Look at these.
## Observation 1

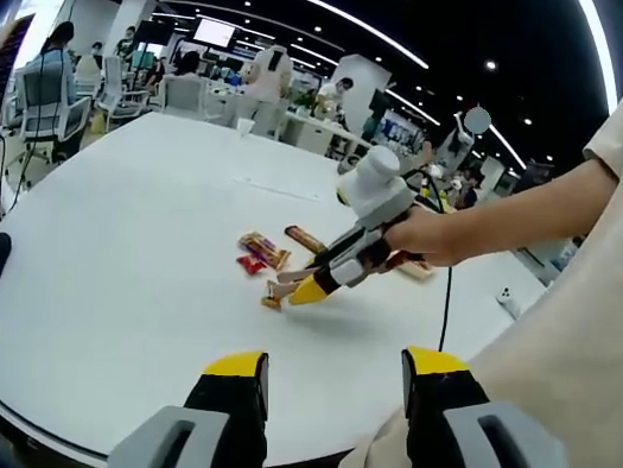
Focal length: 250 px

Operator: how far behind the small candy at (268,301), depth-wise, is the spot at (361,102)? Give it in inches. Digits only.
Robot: 190.6
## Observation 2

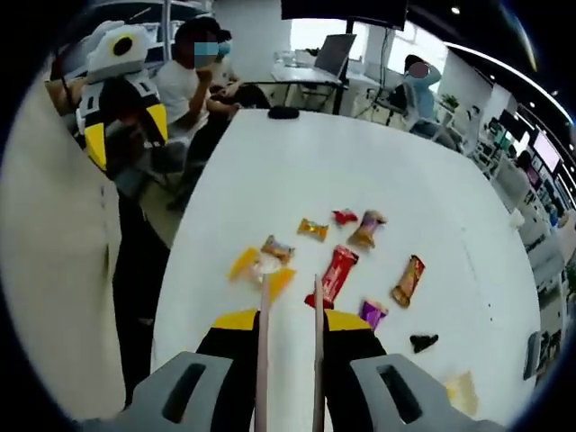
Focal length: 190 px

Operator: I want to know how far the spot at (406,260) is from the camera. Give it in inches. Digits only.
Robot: 10.5
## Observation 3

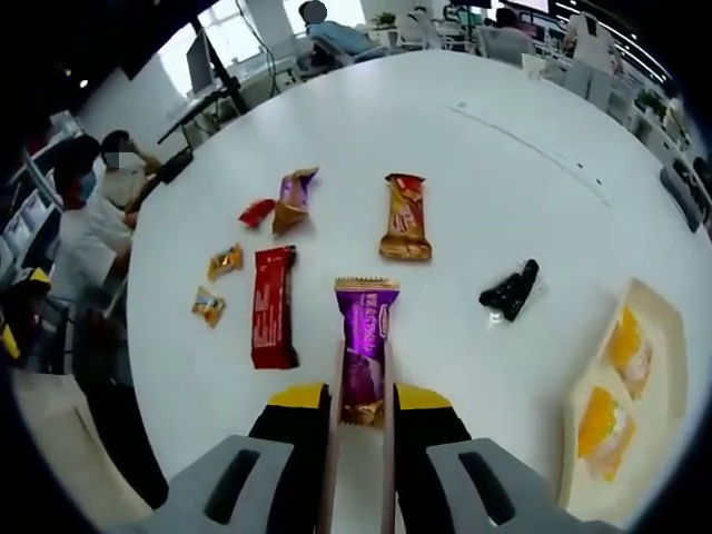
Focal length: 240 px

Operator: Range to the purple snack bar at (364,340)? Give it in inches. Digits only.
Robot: 4.9
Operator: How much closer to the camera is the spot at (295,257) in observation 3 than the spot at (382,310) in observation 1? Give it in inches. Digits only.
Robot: 8.2
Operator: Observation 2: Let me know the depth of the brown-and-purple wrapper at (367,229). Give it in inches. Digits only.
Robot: 10.7
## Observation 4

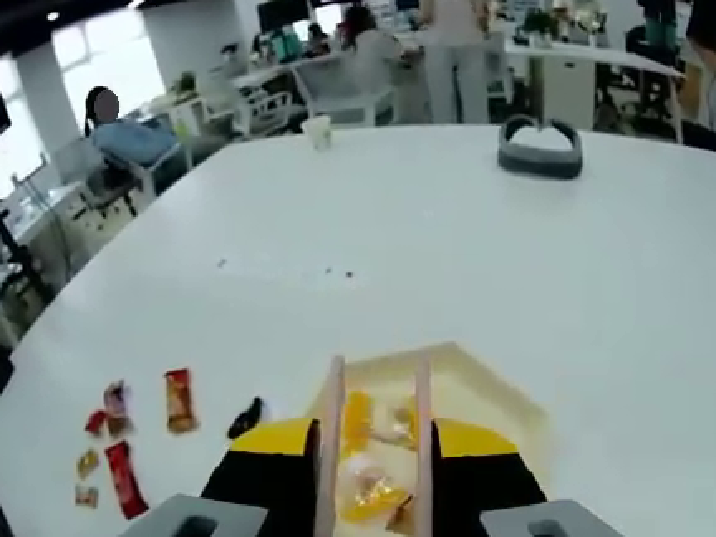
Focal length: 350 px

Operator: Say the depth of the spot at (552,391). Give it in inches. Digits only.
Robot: 10.9
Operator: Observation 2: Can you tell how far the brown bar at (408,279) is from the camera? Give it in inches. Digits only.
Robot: 9.2
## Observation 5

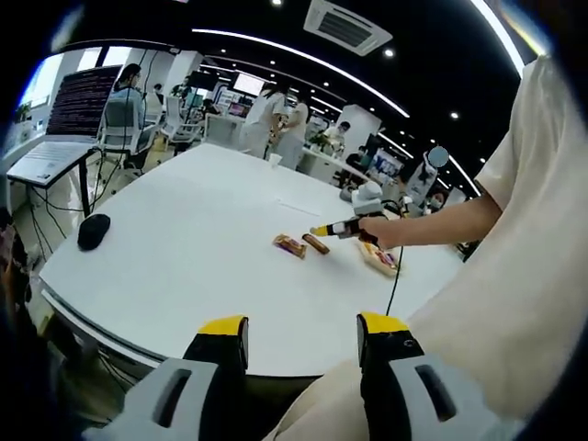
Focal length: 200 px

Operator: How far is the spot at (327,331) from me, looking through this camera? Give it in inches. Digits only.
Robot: 12.5
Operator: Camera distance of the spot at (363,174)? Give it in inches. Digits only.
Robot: 144.5
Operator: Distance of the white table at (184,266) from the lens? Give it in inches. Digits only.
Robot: 12.0
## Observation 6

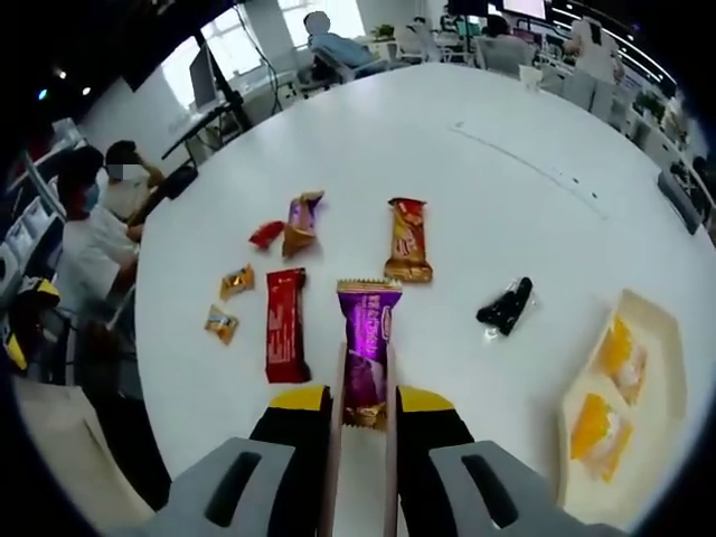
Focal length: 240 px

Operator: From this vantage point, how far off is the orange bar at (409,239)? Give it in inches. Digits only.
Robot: 7.4
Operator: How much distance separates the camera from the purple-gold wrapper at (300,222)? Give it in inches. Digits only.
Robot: 8.4
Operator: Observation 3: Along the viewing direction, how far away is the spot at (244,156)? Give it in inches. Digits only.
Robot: 12.4
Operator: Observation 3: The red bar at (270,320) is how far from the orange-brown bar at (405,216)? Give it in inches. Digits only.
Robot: 4.8
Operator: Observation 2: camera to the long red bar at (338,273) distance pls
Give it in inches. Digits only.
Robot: 9.2
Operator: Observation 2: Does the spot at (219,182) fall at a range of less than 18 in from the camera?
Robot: yes
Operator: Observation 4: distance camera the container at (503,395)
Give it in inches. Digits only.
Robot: 10.6
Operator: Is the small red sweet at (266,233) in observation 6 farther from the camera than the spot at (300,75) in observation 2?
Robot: no
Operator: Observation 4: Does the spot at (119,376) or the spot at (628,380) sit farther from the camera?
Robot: spot at (119,376)
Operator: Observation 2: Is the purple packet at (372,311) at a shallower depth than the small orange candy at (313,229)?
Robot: yes
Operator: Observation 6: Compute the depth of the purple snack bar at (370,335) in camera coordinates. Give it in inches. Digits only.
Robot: 4.9
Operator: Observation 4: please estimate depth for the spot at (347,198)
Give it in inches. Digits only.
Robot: 25.0
